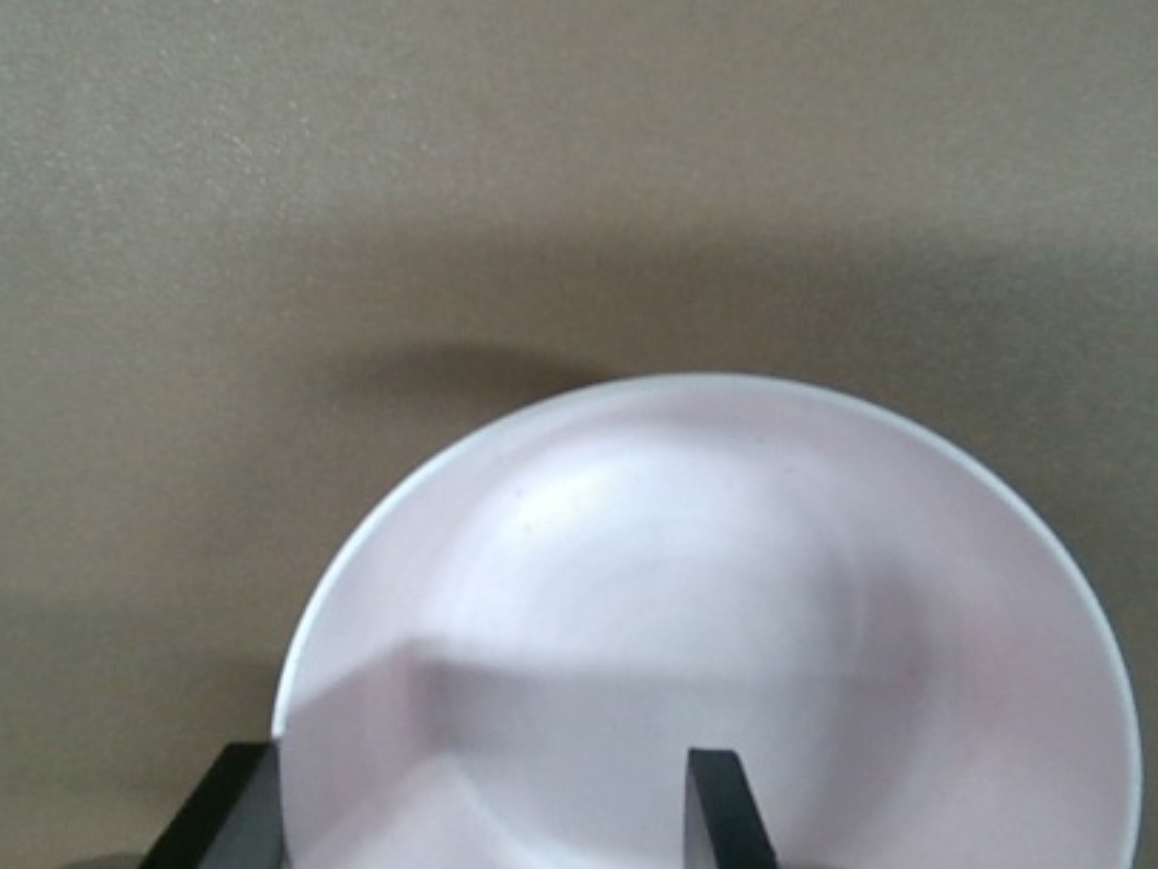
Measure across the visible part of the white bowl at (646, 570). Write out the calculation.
Physical size ~ 12.1 cm
Edges: (287, 842), (1085, 586)
Size in the image = sqrt((1085 - 287)**2 + (842 - 586)**2) = 838 px
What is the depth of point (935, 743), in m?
0.185
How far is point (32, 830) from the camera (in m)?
0.196
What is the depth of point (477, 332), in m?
0.185
